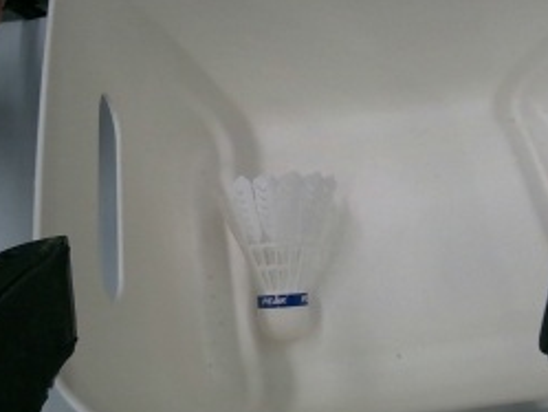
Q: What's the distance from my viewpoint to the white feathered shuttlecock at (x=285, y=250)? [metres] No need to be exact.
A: Maybe 0.25 metres.
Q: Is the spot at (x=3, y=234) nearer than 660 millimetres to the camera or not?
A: Yes.
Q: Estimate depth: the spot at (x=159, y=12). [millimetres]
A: Around 219 millimetres.
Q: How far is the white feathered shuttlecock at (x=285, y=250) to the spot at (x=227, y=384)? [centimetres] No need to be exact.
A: Straight line: 7 centimetres.
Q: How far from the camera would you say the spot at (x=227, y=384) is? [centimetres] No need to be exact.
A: Its depth is about 23 centimetres.
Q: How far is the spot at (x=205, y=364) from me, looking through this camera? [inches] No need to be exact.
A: About 9 inches.
